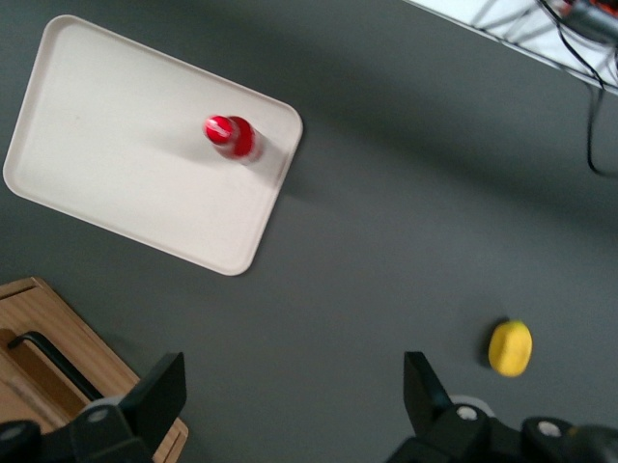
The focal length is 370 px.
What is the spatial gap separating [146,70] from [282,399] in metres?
0.543

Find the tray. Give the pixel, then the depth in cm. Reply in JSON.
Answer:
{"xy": [106, 164], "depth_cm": 54.2}

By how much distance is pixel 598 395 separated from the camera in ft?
2.045

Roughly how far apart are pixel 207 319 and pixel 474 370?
44.2cm

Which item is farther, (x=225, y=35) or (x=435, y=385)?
(x=225, y=35)

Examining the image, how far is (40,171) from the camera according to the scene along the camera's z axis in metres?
0.540

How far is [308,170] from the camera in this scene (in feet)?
1.826

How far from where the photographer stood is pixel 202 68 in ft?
1.744

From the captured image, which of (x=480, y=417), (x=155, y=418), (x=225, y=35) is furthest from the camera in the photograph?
(x=225, y=35)

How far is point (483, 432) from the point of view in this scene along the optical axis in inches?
3.47

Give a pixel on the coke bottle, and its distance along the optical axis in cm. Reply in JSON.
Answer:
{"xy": [231, 135], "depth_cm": 41.0}

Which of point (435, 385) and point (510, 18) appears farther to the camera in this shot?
point (510, 18)

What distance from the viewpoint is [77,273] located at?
0.562m

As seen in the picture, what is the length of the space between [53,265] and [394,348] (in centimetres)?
54.3

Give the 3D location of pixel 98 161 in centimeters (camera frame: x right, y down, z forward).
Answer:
(-31.6, -10.3, 54.1)

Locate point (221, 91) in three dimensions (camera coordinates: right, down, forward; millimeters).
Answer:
(-133, -204, 535)

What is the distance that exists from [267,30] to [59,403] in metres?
0.558

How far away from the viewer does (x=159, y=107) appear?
1.754 feet

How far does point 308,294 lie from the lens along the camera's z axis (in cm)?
58.1
